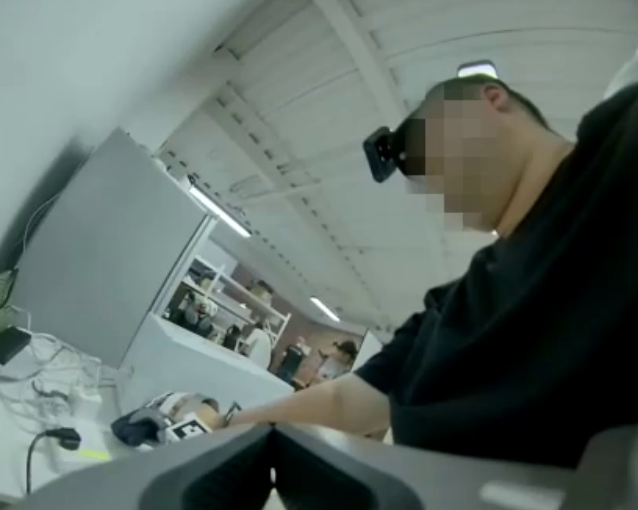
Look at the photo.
### How far is the surface at (85, 318) from me, looking through this camera?
(a) 89 cm
(b) 54 cm
(b) 54 cm

### Estimate the extra distance from the camera to the surface at (340, 232) compared with the surface at (336, 172).
(a) 83 cm
(b) 25 cm
(c) 45 cm
(a) 83 cm

### Camera-to-surface at (296, 285) range?
(a) 289 cm
(b) 477 cm
(c) 176 cm
(d) 107 cm
(b) 477 cm

### Find how much deeper the surface at (418, 208) is than the surface at (388, 102) in this image.
(a) 403 cm
(b) 90 cm
(c) 191 cm
(d) 43 cm
(b) 90 cm

### Report the depth value at the surface at (238, 138).
(a) 162 cm
(b) 229 cm
(b) 229 cm

### Please estimate how far the surface at (336, 172) lies from the surface at (388, 102).
(a) 157 cm
(b) 103 cm
(c) 238 cm
(b) 103 cm

